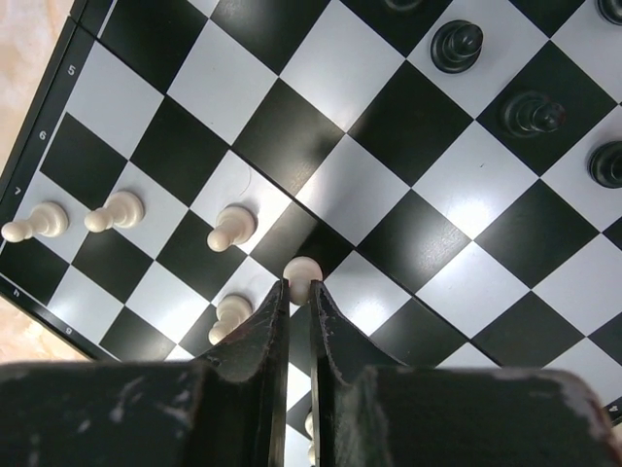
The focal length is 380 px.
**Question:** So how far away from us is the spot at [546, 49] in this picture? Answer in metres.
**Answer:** 0.121 metres

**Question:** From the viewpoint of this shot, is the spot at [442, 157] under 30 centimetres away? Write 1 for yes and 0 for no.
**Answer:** 1

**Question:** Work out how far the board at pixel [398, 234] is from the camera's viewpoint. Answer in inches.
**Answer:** 5.9 inches

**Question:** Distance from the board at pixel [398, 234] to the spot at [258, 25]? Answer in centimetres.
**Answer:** 9.2 centimetres

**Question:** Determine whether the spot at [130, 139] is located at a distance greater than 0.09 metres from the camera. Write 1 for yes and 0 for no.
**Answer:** 1

